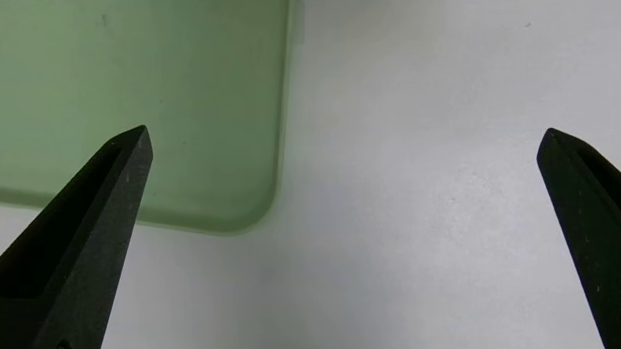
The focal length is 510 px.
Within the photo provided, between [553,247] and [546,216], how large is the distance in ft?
0.060

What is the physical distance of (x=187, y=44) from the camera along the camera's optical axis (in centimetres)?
28.4

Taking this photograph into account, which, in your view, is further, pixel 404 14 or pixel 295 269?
pixel 295 269

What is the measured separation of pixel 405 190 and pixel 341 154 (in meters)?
0.041

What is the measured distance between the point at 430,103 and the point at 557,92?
0.065 m

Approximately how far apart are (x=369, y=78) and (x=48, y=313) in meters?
0.228

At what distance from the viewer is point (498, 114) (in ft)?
0.901

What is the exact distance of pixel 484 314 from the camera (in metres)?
0.296

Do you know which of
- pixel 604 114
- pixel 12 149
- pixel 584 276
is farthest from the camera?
pixel 12 149

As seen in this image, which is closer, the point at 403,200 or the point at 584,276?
the point at 584,276

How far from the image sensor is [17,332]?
0.071 meters

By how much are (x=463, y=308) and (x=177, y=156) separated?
0.615ft

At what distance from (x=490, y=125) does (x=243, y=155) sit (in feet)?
0.450

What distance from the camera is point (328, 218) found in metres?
0.295

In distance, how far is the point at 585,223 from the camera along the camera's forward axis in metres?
0.109

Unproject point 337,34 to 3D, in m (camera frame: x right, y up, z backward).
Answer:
(0.014, 0.075, -0.276)

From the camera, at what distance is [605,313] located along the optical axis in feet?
0.330

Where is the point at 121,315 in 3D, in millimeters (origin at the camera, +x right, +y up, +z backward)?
(-121, -90, -323)

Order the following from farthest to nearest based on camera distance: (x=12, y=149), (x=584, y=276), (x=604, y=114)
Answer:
(x=12, y=149)
(x=604, y=114)
(x=584, y=276)

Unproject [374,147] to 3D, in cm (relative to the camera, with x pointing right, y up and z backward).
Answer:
(3.5, 1.5, -28.5)

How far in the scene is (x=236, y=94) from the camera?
0.940ft

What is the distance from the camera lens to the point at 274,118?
28.7 centimetres
